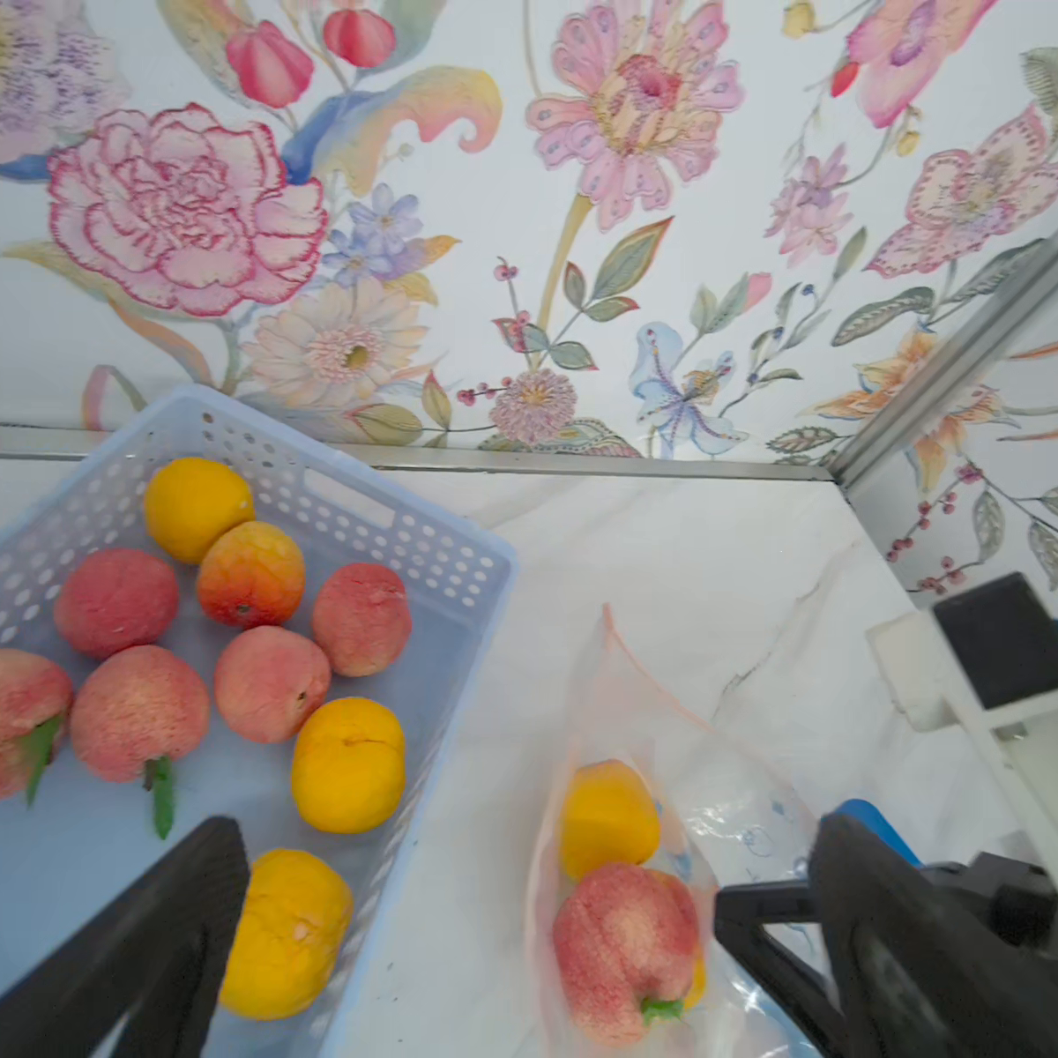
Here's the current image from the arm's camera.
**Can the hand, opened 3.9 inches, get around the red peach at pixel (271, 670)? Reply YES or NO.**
YES

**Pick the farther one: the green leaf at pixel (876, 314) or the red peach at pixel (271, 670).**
The green leaf

